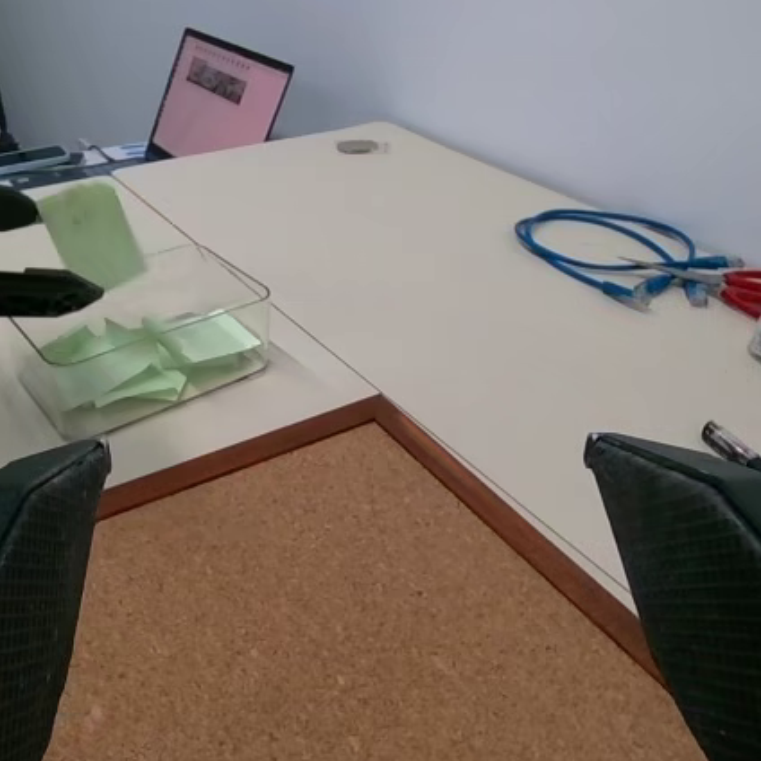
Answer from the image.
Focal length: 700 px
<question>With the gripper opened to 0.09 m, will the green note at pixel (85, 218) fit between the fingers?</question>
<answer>Yep.</answer>
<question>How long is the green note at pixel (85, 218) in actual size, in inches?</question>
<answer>2.8 in.</answer>
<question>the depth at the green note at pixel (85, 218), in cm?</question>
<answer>43.9 cm.</answer>
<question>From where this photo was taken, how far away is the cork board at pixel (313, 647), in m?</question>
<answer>0.283 m.</answer>
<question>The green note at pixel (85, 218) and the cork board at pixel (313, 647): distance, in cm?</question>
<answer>29.7 cm.</answer>
